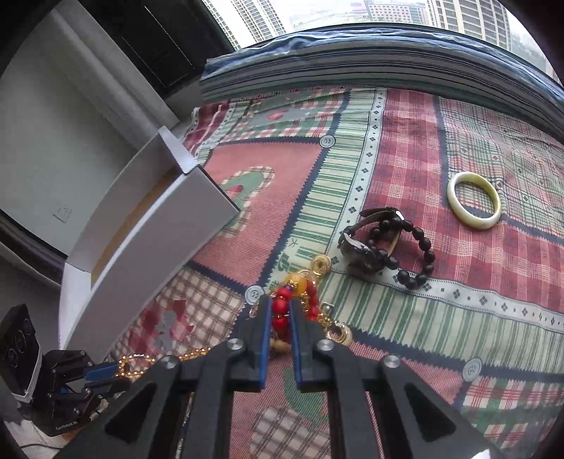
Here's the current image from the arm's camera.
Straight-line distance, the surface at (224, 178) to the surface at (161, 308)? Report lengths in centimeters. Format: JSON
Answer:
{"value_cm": 24.1}
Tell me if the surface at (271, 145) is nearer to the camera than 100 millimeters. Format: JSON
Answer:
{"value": false}
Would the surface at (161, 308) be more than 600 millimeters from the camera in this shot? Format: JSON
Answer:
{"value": false}
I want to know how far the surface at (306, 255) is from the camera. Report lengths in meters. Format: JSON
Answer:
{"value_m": 0.234}
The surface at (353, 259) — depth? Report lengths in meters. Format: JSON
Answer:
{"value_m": 0.192}
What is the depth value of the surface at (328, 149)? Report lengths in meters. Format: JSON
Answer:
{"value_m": 0.292}
